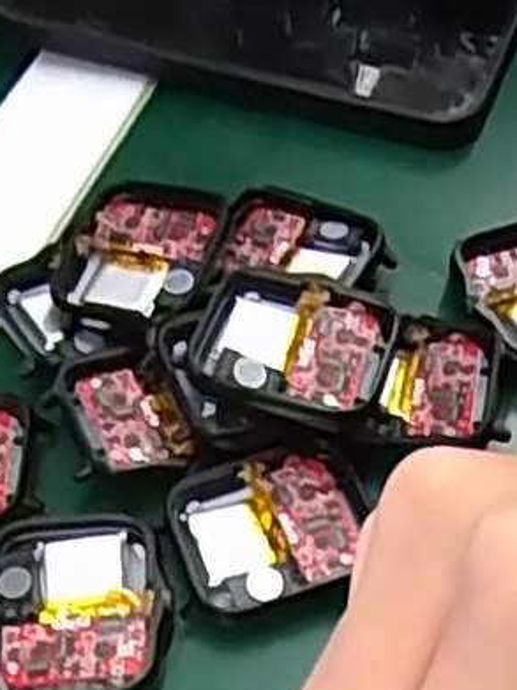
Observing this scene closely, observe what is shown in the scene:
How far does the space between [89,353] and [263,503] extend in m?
0.06

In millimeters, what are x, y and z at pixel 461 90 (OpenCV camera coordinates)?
(78, -96, 465)

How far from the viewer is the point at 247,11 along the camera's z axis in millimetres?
464

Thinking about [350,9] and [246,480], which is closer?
[246,480]

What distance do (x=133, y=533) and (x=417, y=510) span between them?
0.10 meters

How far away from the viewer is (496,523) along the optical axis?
159 millimetres

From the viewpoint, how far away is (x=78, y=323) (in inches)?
11.38

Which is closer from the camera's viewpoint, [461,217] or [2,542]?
[2,542]

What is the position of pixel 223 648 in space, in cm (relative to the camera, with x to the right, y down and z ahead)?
(-0.7, 6.3, 23.7)

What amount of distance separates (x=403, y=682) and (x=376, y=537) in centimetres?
2.2

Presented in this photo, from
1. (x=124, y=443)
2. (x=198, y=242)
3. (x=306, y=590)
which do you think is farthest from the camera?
(x=198, y=242)

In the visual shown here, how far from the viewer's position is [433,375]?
0.28 metres

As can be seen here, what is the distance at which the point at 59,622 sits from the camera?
24.2cm

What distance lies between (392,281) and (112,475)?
0.10m

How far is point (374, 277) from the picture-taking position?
31.0 cm

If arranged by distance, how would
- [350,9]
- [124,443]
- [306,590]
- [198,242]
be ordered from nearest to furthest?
[306,590]
[124,443]
[198,242]
[350,9]

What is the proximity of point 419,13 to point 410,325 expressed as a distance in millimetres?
187

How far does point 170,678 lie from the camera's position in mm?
238

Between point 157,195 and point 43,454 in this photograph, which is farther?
point 157,195

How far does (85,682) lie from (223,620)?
3.1 cm

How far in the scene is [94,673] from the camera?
9.19 inches

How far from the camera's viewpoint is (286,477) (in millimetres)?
261

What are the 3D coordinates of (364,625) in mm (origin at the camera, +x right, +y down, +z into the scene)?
(16, 42, 172)
